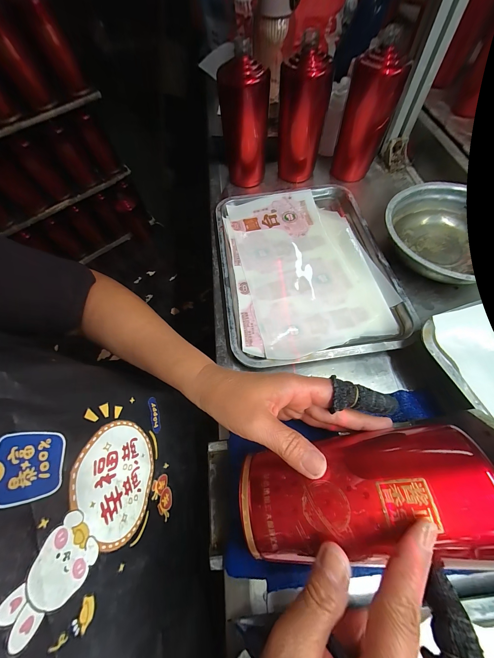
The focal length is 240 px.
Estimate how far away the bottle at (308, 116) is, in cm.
44.0
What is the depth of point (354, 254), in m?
0.380
